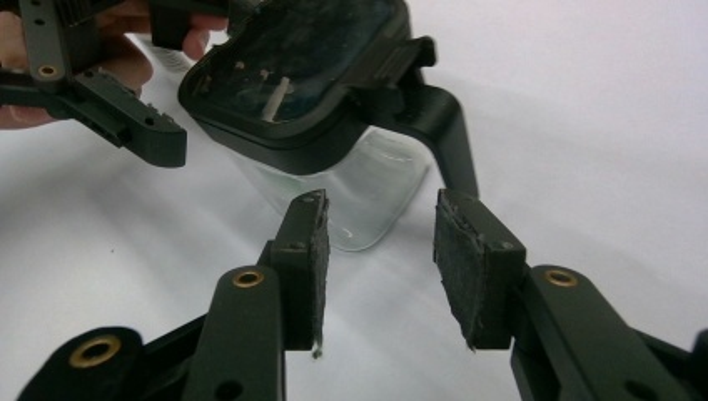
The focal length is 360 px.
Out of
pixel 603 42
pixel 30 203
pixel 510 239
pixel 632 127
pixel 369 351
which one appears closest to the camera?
pixel 510 239

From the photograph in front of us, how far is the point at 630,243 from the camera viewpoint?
14.5 centimetres

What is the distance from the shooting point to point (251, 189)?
0.721ft

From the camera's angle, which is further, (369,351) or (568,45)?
(568,45)

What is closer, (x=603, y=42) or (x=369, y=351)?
(x=369, y=351)

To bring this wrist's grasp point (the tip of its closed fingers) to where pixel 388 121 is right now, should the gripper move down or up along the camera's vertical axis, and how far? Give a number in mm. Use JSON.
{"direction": "up", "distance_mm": 32}

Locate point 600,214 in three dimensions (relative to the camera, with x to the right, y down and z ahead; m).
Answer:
(0.106, 0.006, 0.155)

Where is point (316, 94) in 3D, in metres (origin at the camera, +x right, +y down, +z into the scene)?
(-0.012, -0.033, 0.114)

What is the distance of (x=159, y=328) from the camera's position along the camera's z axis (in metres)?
0.18

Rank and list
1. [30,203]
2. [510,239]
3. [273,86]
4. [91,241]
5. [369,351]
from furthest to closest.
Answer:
1. [30,203]
2. [91,241]
3. [369,351]
4. [273,86]
5. [510,239]

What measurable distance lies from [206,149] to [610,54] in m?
0.25

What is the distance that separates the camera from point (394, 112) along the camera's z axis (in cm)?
11.2

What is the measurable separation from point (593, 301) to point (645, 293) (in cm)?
10.1

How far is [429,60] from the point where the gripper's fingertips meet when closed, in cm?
5.3

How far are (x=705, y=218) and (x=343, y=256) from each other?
0.492ft

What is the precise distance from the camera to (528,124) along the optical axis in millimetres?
189

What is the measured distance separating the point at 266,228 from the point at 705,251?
19.2 cm

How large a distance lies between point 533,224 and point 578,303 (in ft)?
0.35

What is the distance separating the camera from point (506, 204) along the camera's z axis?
0.17 metres

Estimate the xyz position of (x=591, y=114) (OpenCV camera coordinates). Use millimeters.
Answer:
(121, -43, 182)

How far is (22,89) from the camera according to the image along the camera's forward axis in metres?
0.13

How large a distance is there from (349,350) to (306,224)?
0.10 meters

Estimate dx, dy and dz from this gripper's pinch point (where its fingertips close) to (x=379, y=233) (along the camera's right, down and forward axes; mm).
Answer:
(4, 10, 67)

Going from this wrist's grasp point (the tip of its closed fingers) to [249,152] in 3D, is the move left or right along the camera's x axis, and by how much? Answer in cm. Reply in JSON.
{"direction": "left", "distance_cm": 4.5}

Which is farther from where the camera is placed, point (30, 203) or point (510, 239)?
point (30, 203)

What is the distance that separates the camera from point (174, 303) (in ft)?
0.62

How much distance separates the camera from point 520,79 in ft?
0.68
